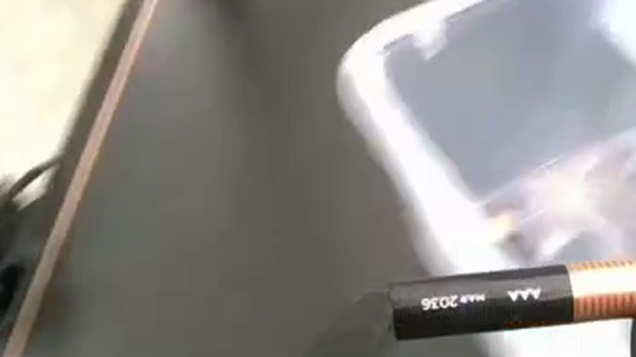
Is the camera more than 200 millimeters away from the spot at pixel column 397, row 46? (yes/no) Yes.
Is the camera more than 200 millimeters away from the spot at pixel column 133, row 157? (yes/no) Yes.
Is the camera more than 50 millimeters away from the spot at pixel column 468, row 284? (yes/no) Yes.
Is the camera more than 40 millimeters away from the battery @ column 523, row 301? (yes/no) Yes.
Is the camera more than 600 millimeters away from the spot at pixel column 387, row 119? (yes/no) No.
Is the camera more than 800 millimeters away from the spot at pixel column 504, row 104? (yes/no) No.
